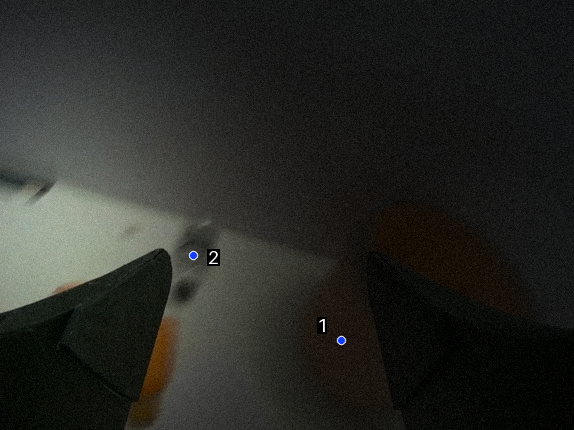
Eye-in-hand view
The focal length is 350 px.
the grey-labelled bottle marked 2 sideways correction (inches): 5.2 left
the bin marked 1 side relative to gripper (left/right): right
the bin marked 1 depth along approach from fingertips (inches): 3.2
